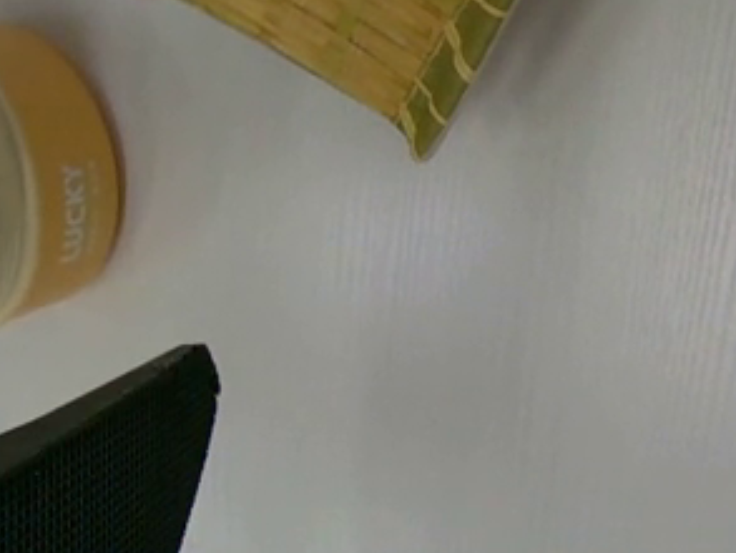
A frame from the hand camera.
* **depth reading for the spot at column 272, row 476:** 39.2 centimeters
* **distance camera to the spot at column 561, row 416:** 30.5 centimeters
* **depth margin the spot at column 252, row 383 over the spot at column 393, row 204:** 6.2 centimeters
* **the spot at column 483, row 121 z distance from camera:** 29.4 centimeters
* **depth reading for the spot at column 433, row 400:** 33.5 centimeters
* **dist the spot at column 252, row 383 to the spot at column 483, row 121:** 14.7 centimeters
